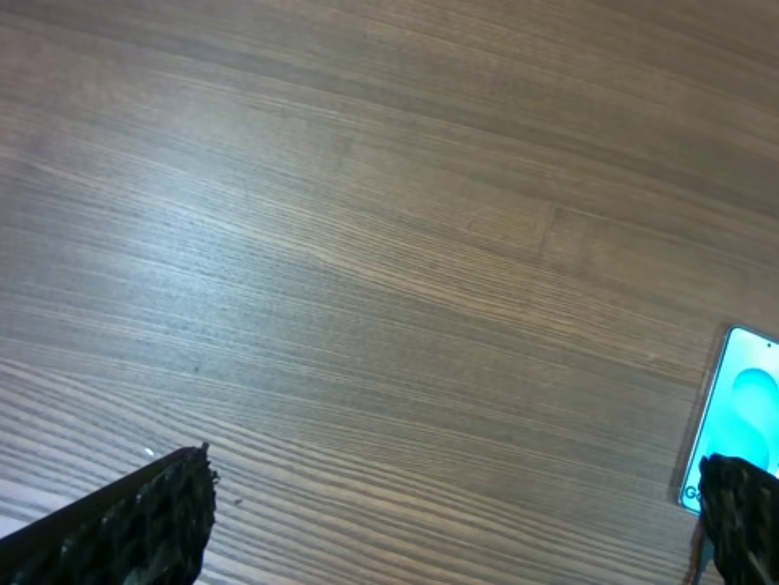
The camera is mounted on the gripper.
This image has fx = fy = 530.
* **fingertip plane to the phone at (x=761, y=368):** 27 centimetres
* **the phone at (x=761, y=368) left/right from fingers:** Right: 23 centimetres
